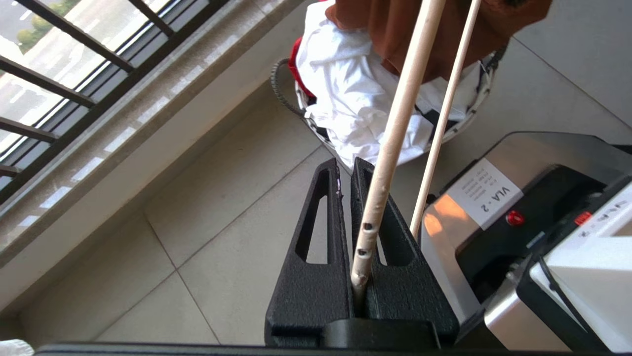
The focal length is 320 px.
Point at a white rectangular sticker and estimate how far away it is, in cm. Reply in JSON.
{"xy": [484, 191], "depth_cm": 61.1}
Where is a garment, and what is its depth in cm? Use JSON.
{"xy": [347, 79], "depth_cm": 57.8}
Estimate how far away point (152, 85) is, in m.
0.862
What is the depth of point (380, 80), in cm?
58.1
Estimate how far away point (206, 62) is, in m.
0.842
